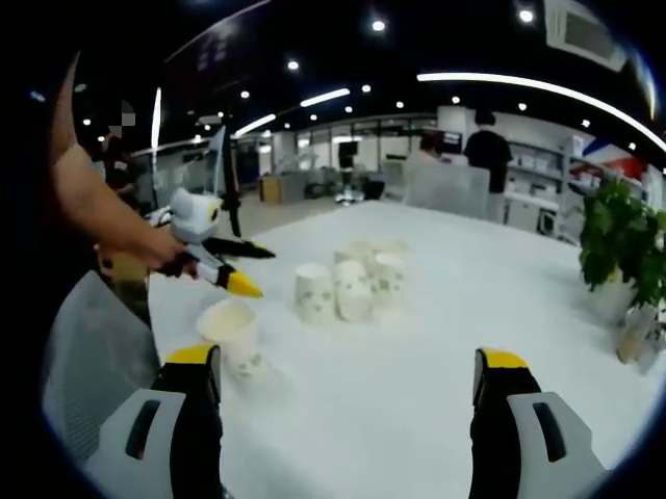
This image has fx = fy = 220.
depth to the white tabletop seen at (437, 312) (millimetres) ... 347
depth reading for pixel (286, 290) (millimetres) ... 429
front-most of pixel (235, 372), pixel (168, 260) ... pixel (235, 372)
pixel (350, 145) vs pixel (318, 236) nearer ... pixel (318, 236)
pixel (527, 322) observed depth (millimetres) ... 282
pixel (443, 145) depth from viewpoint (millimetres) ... 2511
